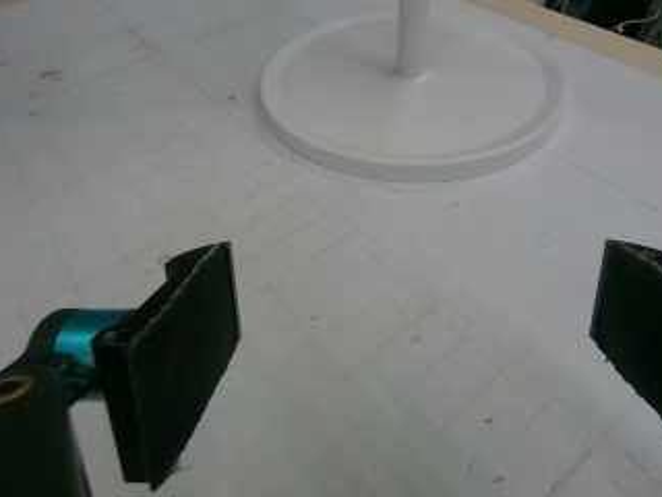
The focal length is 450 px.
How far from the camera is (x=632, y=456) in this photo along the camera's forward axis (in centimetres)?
14.2

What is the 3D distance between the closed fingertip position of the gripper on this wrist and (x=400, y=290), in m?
0.089

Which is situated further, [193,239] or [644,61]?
[644,61]

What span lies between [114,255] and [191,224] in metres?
0.039

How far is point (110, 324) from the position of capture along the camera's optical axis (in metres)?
0.075

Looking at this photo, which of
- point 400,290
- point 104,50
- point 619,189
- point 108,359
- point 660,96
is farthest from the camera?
point 104,50

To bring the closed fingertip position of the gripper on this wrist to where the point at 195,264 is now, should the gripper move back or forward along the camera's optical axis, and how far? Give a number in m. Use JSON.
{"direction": "back", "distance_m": 0.022}

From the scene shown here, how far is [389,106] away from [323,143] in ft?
0.178

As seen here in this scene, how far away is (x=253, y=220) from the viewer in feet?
0.783

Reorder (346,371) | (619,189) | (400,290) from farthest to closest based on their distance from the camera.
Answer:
(619,189) > (400,290) > (346,371)

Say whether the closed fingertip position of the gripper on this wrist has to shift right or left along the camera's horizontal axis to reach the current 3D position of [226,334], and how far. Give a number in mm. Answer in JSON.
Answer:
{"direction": "left", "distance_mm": 40}

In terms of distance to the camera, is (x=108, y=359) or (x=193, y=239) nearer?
(x=108, y=359)

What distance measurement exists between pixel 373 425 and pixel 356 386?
0.64 inches

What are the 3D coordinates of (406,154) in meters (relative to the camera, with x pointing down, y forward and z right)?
(-0.052, 0.247, 0.042)

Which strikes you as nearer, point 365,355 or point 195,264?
point 195,264

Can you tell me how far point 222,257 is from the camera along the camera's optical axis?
0.099 m

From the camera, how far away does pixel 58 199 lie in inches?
10.41

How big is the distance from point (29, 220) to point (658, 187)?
1.113 ft

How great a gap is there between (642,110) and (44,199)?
367 millimetres

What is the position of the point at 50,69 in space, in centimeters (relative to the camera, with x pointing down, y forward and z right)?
(-14.3, 37.6, -22.3)

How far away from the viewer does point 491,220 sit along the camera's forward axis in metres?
0.222

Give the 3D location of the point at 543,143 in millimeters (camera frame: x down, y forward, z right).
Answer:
(-62, 257, 126)

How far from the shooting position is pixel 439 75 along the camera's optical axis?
0.985ft

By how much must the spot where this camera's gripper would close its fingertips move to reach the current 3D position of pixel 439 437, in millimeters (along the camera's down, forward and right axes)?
(58, 43, 20)

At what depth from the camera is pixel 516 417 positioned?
156 millimetres

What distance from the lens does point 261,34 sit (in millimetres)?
393

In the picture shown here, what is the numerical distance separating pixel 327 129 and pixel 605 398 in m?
0.198
